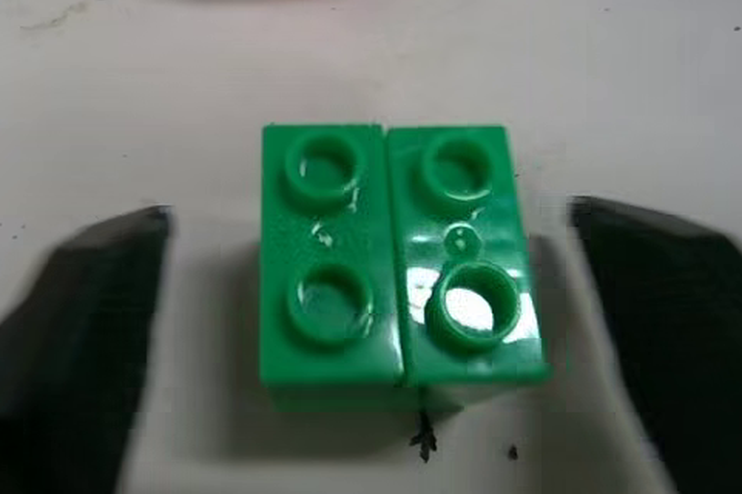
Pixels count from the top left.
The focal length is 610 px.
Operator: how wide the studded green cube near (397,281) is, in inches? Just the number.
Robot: 1.3
